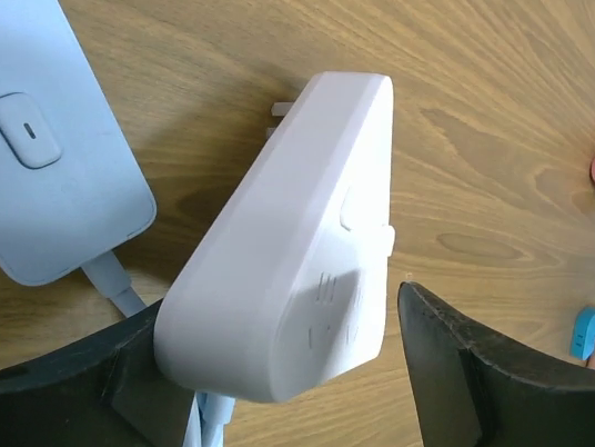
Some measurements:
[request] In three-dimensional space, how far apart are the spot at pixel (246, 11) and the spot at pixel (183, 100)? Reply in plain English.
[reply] Looks like 45 mm.
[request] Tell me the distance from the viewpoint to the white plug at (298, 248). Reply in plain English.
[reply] Approximately 108 mm.
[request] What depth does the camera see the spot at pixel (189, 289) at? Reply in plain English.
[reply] Somewhere near 104 mm.
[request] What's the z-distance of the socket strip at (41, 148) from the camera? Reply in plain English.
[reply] It's about 114 mm away.
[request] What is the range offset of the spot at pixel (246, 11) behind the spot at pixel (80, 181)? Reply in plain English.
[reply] It's 54 mm deeper.
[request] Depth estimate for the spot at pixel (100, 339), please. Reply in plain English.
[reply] Approximately 95 mm.
